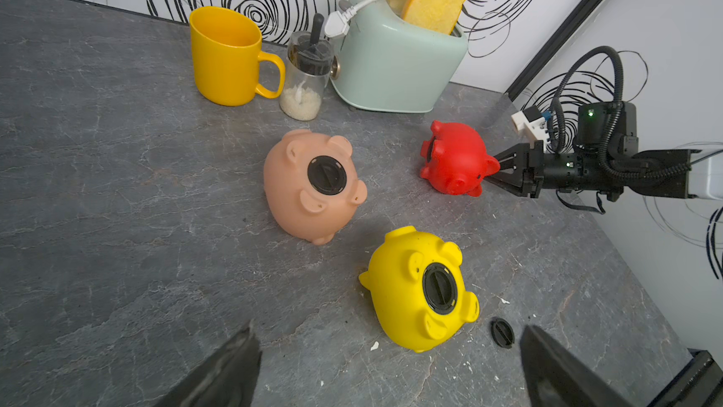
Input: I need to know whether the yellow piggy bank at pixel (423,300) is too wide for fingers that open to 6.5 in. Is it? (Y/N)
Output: N
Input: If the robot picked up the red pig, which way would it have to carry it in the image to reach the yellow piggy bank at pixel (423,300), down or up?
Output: down
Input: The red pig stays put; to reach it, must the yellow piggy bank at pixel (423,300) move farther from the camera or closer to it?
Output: farther
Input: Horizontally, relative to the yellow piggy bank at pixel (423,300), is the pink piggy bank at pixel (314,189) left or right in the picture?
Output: left
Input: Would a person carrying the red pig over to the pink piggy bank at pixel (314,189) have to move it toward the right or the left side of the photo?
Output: left
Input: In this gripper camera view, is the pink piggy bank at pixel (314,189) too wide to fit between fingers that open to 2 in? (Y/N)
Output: Y
